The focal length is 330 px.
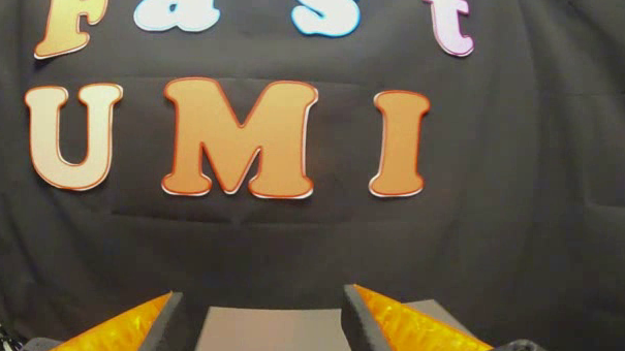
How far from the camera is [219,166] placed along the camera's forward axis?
772 mm

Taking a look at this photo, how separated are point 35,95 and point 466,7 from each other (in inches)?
53.11

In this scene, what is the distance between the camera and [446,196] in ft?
2.869

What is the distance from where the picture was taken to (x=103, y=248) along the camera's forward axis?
2.408 ft

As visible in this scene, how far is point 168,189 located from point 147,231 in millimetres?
142

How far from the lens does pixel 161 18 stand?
72.3 centimetres

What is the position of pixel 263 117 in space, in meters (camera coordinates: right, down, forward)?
(-0.114, -0.160, 0.780)

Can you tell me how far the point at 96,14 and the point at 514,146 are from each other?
4.345ft

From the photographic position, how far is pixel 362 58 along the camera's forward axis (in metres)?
0.811

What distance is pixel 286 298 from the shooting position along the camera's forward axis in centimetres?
82.4

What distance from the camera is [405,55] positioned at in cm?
83.3

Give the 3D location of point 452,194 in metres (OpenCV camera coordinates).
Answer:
(0.397, 0.066, 0.877)

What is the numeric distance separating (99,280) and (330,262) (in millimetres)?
631

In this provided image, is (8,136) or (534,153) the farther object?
(534,153)

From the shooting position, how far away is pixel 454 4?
85.3 centimetres

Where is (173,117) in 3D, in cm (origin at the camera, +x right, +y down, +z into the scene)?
(-33.6, -16.1, 74.6)

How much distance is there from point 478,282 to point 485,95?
65.6 cm

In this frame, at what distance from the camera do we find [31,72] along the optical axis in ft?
2.127

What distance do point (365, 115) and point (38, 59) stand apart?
94.1cm

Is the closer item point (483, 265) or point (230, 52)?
point (230, 52)

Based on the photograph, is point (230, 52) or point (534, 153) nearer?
point (230, 52)
